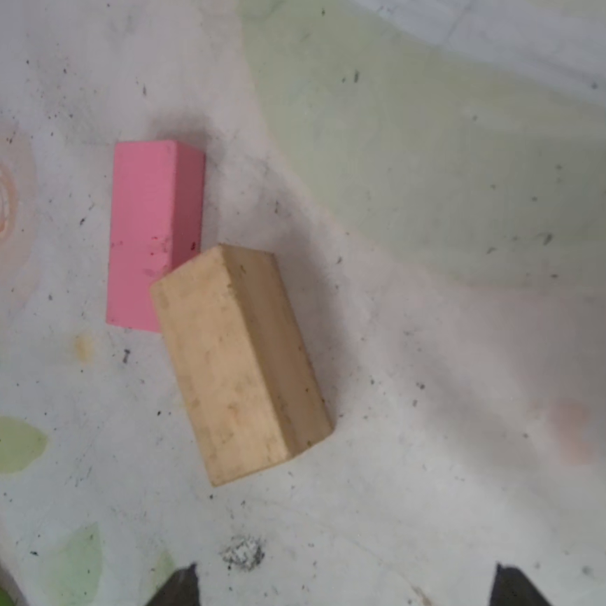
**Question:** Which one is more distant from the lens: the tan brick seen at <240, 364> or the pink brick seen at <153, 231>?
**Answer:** Comparing how far the tan brick seen at <240, 364> and the pink brick seen at <153, 231> are from the camera, the farther is the pink brick.

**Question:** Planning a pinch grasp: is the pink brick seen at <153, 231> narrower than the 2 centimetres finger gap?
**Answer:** No.

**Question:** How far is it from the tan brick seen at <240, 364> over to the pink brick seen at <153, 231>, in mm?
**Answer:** The 3D distance between the tan brick seen at <240, 364> and the pink brick seen at <153, 231> comes to 60 millimetres.

